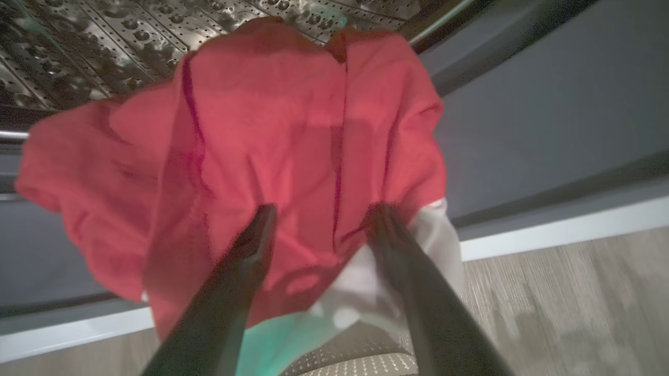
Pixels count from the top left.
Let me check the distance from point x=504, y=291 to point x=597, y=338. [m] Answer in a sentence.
Going straight from point x=504, y=291 to point x=597, y=338 covers 0.188 metres.

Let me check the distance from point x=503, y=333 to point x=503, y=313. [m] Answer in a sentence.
Going straight from point x=503, y=333 to point x=503, y=313 covers 0.033 metres.

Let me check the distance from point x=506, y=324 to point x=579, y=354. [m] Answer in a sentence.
Going straight from point x=506, y=324 to point x=579, y=354 covers 0.143 metres.

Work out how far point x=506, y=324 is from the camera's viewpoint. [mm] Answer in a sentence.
Point x=506, y=324 is at a depth of 429 millimetres.

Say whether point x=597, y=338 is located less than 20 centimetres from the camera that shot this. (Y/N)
N.

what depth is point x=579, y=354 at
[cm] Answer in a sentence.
Point x=579, y=354 lies at roughly 41.6 centimetres from the camera.

